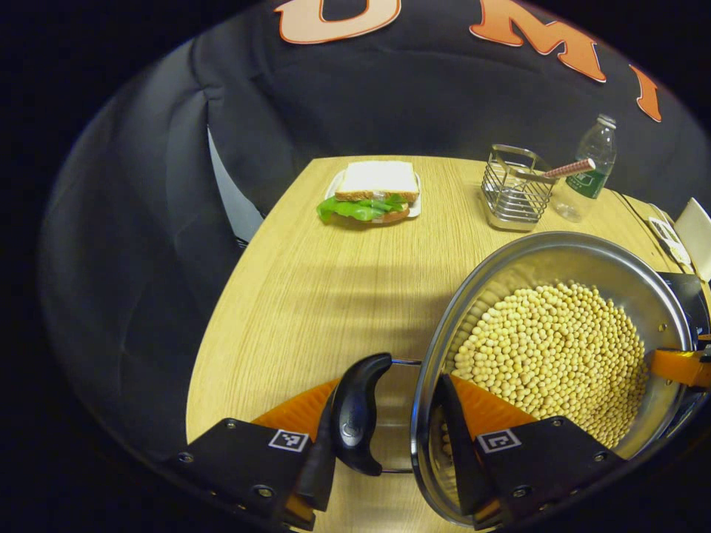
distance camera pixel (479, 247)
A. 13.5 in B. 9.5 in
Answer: B.
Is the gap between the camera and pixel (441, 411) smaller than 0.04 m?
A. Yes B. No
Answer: B.
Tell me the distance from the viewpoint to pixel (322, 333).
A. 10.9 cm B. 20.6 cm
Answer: B.
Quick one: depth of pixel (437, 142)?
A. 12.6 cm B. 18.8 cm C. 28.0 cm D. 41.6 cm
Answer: D.
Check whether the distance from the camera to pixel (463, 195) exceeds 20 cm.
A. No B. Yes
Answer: B.
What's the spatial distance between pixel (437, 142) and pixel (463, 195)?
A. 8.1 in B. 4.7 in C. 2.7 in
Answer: A.
